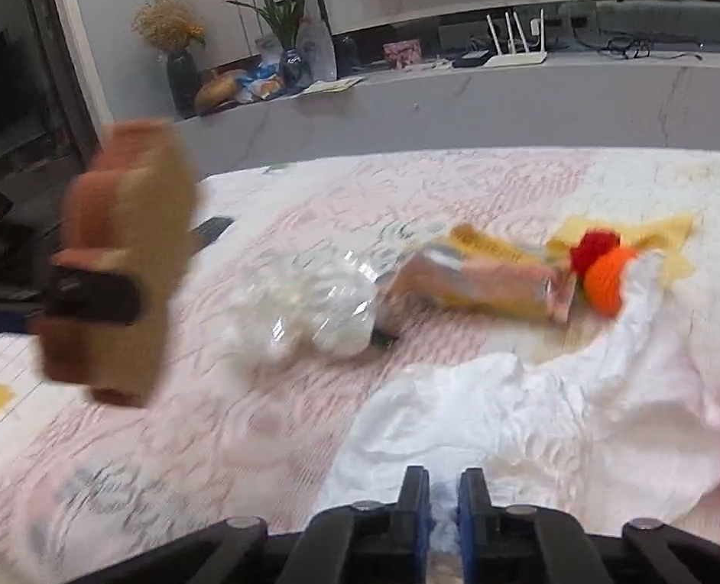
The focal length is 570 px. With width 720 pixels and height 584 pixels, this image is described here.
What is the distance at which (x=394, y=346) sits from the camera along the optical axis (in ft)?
1.108

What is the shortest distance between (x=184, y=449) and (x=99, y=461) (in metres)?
0.065

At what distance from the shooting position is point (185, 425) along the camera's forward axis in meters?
0.329

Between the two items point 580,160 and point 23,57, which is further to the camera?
point 23,57

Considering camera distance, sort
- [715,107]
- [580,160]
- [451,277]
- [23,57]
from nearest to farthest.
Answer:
[451,277] < [580,160] < [715,107] < [23,57]

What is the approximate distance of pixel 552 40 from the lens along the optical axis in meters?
1.688

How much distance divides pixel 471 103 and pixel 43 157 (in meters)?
1.935

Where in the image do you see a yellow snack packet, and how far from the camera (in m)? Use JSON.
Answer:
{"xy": [479, 286], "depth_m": 0.318}

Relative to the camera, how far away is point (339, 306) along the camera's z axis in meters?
0.326

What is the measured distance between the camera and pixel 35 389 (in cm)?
43.1

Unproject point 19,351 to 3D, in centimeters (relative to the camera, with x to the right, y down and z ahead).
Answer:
(-35.4, 5.1, 51.3)

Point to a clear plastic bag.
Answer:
(311, 305)

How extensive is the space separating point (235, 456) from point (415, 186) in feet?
1.173

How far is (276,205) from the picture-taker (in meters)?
0.628

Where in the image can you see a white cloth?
[533, 420]

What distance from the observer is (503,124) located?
1.717 metres

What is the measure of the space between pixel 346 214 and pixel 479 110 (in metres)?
1.352

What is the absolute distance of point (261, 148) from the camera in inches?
90.70

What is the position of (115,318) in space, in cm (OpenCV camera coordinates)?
(-7.5, 0.7, 16.4)

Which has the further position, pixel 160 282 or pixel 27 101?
pixel 27 101
